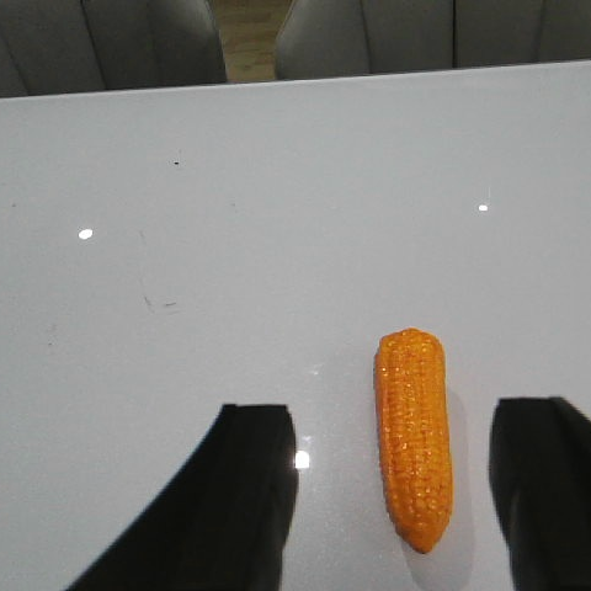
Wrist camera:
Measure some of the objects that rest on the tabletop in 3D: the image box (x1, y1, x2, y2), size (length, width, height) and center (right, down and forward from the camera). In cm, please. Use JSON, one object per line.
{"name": "orange toy carrot", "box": [374, 329, 453, 553], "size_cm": [12.6, 4.2, 4.4], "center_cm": [7.0, 8.4, 35.5]}

